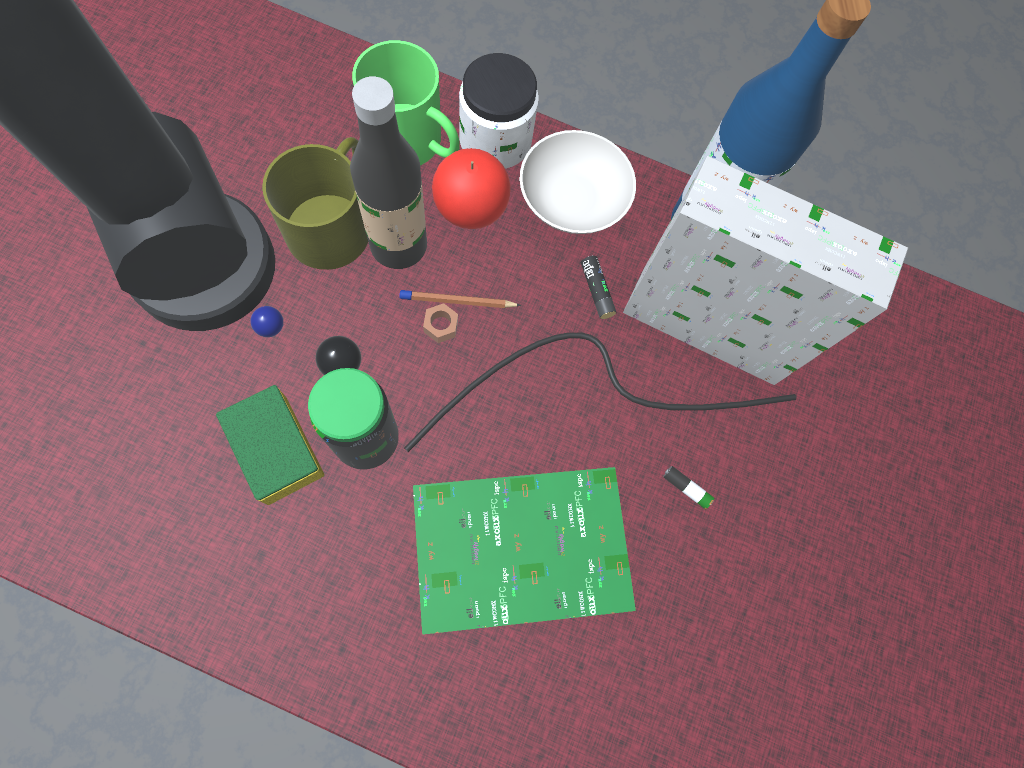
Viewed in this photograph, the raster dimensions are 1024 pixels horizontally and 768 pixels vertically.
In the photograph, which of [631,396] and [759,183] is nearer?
[759,183]

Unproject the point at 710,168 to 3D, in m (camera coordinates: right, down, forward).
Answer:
(0.157, -0.170, 0.558)

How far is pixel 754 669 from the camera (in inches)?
25.36

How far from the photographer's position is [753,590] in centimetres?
66.5

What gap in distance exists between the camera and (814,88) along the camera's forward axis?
1.794 ft

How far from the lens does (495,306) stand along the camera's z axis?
2.372ft

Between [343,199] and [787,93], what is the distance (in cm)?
44.1

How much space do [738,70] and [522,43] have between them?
58.4 centimetres

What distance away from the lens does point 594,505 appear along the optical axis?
0.67m

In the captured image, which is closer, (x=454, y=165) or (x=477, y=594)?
(x=477, y=594)

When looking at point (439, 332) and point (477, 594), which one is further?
point (439, 332)

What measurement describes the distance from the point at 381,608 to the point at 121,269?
0.36 m

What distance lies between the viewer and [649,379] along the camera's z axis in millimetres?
718

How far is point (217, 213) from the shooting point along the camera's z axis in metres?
0.58

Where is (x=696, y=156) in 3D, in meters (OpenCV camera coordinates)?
(0.472, -0.582, 1.807)

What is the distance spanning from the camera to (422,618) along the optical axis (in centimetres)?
62.7

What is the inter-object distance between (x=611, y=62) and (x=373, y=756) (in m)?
1.74
